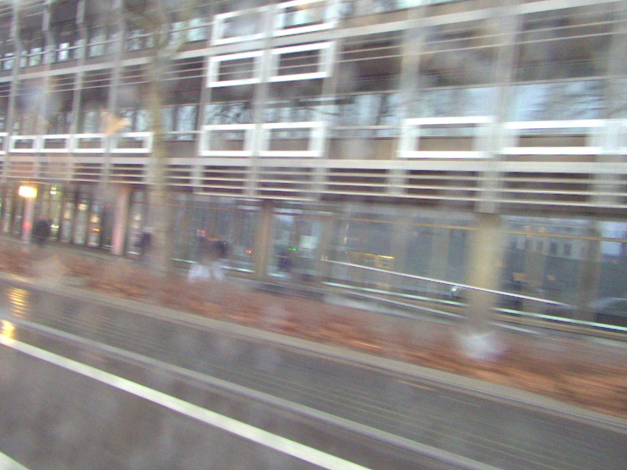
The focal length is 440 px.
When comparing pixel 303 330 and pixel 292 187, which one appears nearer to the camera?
pixel 303 330

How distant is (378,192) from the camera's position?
577 inches

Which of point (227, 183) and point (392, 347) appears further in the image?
point (227, 183)

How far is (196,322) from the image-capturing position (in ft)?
26.2

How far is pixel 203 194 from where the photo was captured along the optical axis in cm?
1613

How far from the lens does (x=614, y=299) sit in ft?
75.5

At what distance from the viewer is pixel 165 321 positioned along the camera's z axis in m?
7.96

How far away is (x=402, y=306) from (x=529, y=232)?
13.1 feet

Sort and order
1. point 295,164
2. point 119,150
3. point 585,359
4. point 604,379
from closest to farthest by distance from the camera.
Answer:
1. point 604,379
2. point 585,359
3. point 295,164
4. point 119,150

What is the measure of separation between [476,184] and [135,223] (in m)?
14.5

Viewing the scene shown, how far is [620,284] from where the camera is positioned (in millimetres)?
22996

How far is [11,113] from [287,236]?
15533 millimetres

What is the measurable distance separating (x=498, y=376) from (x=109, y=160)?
676 inches

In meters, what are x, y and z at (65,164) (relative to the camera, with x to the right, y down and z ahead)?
(-12.29, -3.39, 21.24)

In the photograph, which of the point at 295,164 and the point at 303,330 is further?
the point at 295,164

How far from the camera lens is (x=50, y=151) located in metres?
20.2

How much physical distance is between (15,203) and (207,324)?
1068 inches

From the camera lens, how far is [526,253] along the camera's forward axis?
1302cm

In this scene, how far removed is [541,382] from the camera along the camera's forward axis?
642cm

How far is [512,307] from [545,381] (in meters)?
7.00

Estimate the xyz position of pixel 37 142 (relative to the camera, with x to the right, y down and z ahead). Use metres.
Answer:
(-13.41, -4.34, 20.72)

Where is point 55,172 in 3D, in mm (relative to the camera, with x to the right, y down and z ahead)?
(-12187, -2879, 20119)

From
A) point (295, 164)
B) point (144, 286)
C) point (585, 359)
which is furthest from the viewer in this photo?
point (295, 164)
